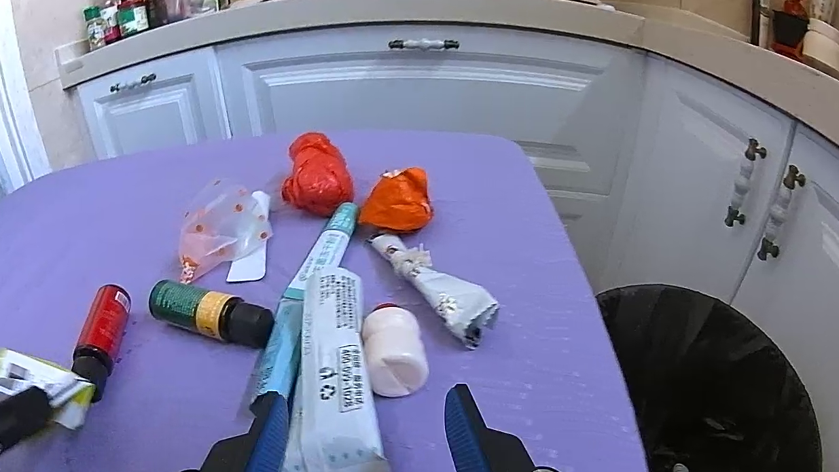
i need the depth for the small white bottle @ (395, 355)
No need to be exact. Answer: roughly 0.16 m
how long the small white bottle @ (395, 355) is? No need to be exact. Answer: roughly 0.04 m
